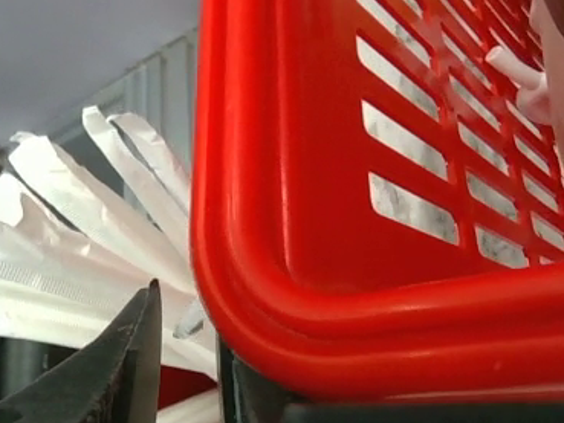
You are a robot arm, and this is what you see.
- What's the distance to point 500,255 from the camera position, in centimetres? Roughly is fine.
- Approximately 16 cm.
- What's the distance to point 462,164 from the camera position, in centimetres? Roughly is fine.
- Approximately 16 cm.
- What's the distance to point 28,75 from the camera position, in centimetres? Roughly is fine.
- Approximately 52 cm.
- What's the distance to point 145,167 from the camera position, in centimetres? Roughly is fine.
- Approximately 18 cm.
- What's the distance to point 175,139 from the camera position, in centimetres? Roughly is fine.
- Approximately 47 cm.
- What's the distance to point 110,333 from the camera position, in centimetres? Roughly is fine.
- Approximately 11 cm.
